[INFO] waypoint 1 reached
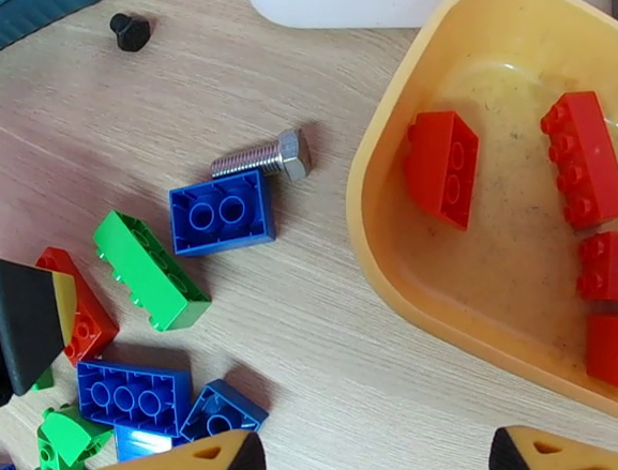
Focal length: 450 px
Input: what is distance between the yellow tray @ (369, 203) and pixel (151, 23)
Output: A string stretched from the yellow tray @ (369, 203) to pixel (151, 23) would measure 0.204 m.
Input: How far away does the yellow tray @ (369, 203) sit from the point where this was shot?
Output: The camera sees the yellow tray @ (369, 203) at a depth of 0.170 m.
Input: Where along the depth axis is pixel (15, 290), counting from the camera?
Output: The photo places pixel (15, 290) at a depth of 0.153 m.
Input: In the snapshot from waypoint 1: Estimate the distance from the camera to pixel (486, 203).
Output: The estimated depth of pixel (486, 203) from the camera is 0.211 m.
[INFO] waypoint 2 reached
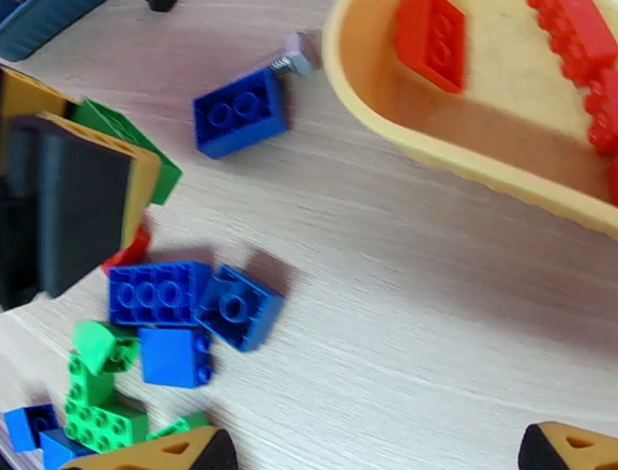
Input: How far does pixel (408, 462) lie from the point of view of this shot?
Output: From the look of it, pixel (408, 462) is 0.193 m from the camera.
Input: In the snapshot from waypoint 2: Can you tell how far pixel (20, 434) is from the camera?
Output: Measured from the camera, pixel (20, 434) is 0.249 m away.
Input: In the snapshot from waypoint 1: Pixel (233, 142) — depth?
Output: Pixel (233, 142) is at a depth of 0.239 m.
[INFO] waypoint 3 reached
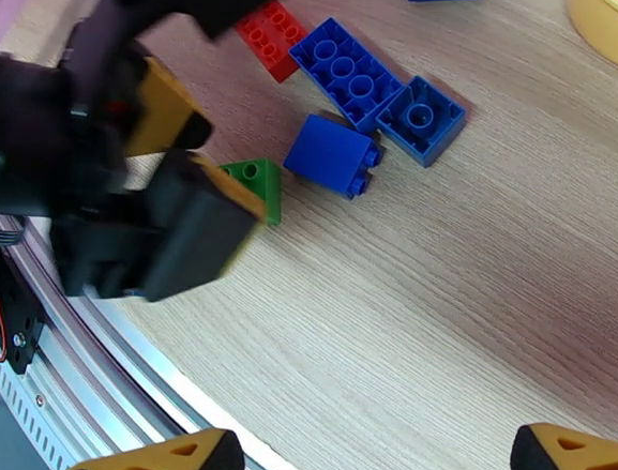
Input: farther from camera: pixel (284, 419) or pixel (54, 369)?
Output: Between pixel (284, 419) and pixel (54, 369), the more distant from the lens is pixel (54, 369).
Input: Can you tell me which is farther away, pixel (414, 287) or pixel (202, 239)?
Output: Given pixel (414, 287) and pixel (202, 239), the farther one from the lens is pixel (414, 287).
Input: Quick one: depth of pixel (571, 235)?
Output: Pixel (571, 235) has a depth from the camera of 0.194 m.
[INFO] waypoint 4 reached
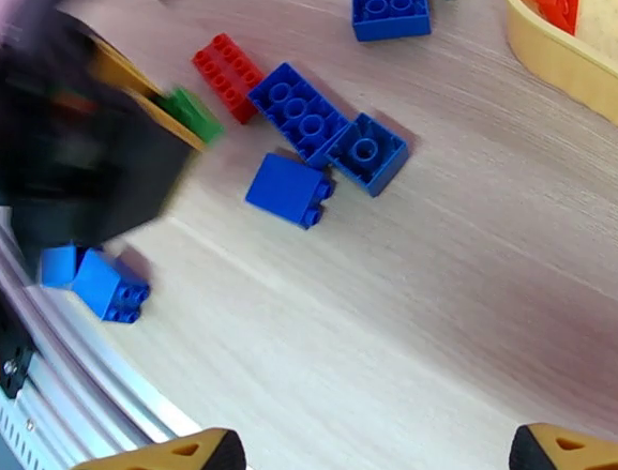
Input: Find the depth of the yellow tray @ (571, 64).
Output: The distance between the lens and the yellow tray @ (571, 64) is 0.183 m.
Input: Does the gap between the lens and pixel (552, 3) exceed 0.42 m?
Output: no
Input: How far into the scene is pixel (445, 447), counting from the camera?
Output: The photo places pixel (445, 447) at a depth of 0.207 m.
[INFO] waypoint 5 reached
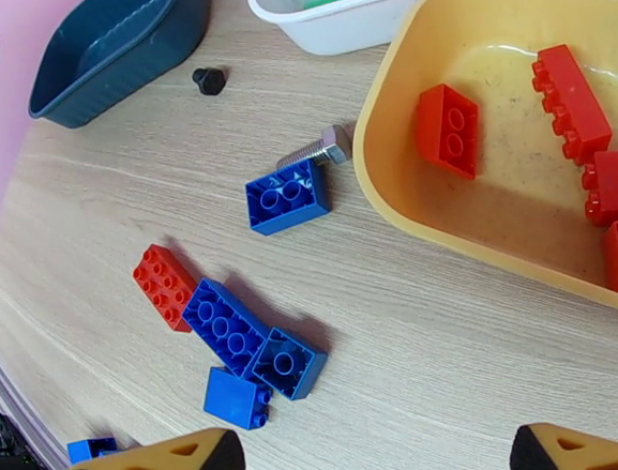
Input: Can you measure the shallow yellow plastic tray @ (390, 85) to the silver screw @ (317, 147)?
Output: The straight-line distance between the shallow yellow plastic tray @ (390, 85) and the silver screw @ (317, 147) is 0.073 m.
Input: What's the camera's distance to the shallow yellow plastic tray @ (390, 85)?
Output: The depth at the shallow yellow plastic tray @ (390, 85) is 0.223 m.
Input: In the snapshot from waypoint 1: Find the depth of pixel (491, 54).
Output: Pixel (491, 54) appears at a camera distance of 0.213 m.
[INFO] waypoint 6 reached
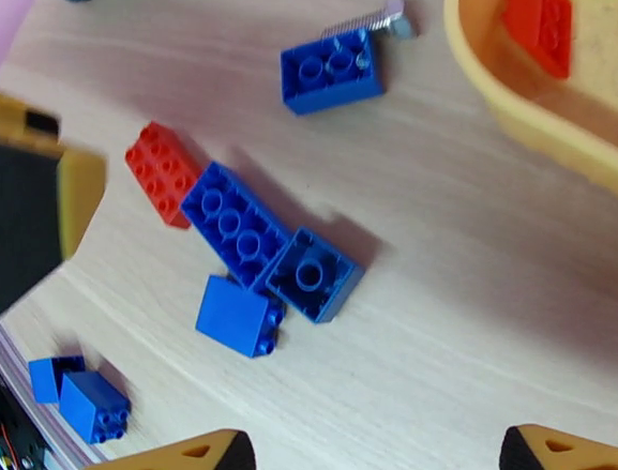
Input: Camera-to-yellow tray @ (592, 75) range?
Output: The yellow tray @ (592, 75) appears at a camera distance of 0.175 m.
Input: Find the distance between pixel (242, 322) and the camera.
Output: Looking through the camera, pixel (242, 322) is about 0.218 m away.
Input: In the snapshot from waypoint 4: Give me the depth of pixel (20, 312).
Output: Pixel (20, 312) sits 0.324 m from the camera.
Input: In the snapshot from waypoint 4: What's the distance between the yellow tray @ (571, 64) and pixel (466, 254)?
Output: Measured point to point, the yellow tray @ (571, 64) and pixel (466, 254) are 0.115 m apart.
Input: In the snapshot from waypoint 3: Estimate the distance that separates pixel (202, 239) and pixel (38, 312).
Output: Pixel (202, 239) and pixel (38, 312) sit about 0.230 m from each other.
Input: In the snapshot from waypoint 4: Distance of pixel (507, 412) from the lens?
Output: Seen from the camera, pixel (507, 412) lies at a depth of 0.201 m.
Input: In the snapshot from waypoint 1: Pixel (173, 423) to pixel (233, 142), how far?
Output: Between pixel (173, 423) and pixel (233, 142), the distance is 0.152 m.
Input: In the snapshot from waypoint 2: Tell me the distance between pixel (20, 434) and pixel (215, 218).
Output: Between pixel (20, 434) and pixel (215, 218), the distance is 0.228 m.
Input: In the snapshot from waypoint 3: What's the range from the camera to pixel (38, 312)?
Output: The estimated depth of pixel (38, 312) from the camera is 0.298 m.
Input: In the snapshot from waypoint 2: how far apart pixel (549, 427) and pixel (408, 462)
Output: From pixel (549, 427) to pixel (408, 462) it is 0.135 m.
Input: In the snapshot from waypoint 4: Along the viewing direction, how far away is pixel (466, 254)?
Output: The depth of pixel (466, 254) is 0.226 m.
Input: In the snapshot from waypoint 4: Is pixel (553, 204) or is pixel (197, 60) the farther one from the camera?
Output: Looking at pixel (553, 204) and pixel (197, 60), the one further back is pixel (197, 60).
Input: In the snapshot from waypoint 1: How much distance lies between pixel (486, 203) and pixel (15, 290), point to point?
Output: Measured in 3D, the distance from pixel (486, 203) to pixel (15, 290) is 0.221 m.
